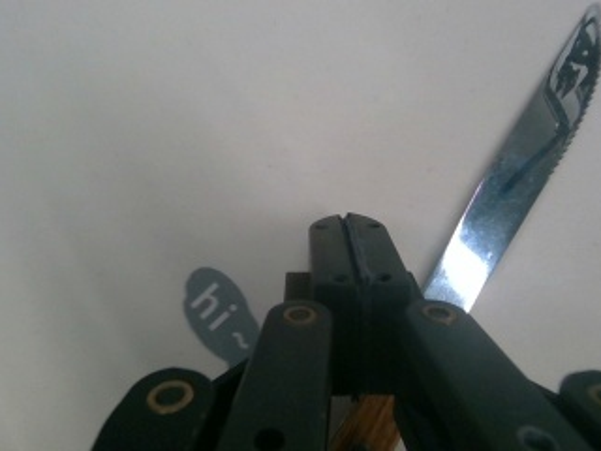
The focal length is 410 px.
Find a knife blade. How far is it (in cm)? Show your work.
Pixel: (530, 151)
Edge pixels: (502, 146), (549, 174)
Size in pixels = sqrt((549 - 502)^2 + (174 - 146)^2) = 55 px
True size: about 1.5 cm
Distance = focal length * true size / size in pixels = 410 * 1.5 / 55 = 11.2 cm
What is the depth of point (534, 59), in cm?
12.1
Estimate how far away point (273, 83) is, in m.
0.130
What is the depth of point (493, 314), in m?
0.113
